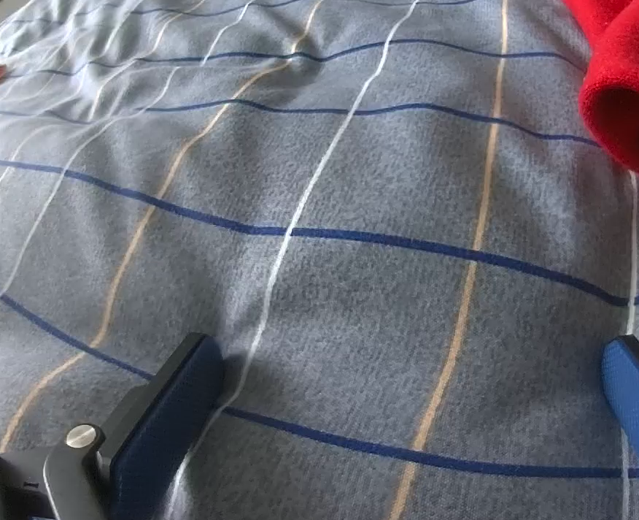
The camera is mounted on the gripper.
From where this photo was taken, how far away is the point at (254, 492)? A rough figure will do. It's 3 inches away.
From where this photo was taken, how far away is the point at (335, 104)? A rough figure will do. It's 6 inches away.
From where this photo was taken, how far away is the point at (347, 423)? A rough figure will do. It's 3 inches away.
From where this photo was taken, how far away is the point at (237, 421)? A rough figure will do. It's 4 inches away.
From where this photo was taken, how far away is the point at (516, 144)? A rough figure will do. It's 5 inches away.
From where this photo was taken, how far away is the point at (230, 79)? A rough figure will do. It's 7 inches away.
